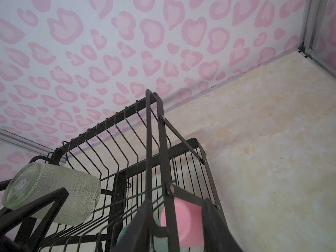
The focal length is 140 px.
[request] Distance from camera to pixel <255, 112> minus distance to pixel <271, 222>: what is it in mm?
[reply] 125
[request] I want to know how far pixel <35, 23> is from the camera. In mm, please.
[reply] 389
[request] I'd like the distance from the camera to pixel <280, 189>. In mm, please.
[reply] 277
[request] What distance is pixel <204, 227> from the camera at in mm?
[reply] 84
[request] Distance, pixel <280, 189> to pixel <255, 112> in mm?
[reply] 191
